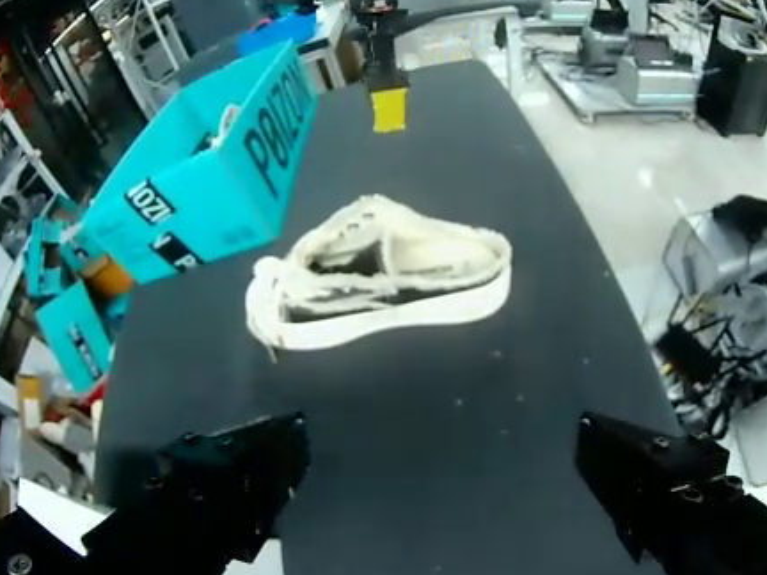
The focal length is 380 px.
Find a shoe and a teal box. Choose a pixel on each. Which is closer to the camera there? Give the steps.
Shoe: pixel (371, 295), depth ≈ 29.0 cm
Teal box: pixel (199, 190), depth ≈ 36.2 cm
Depths: 29.0 < 36.2
Answer: shoe
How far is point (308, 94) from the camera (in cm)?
61.6
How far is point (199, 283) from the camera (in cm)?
44.3
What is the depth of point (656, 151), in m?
1.510
